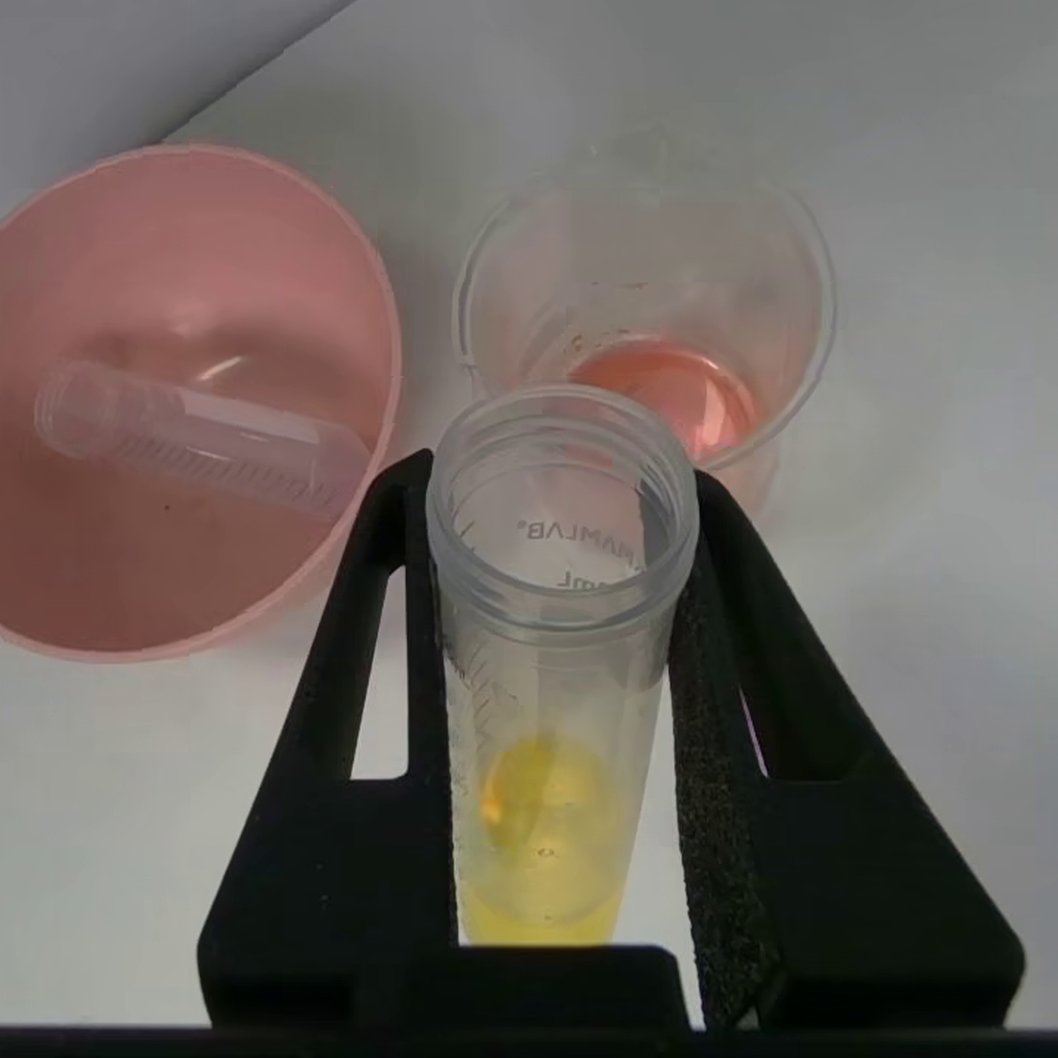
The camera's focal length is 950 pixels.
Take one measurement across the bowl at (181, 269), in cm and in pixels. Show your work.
Physical size ~ 14.9 cm
Edges: (29, 647), (269, 161)
Apparent size = sqrt((269 - 29)**2 + (647 - 161)**2) = 542 px
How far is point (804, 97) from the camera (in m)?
0.321
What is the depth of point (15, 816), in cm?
32.5
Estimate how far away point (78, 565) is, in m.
0.298
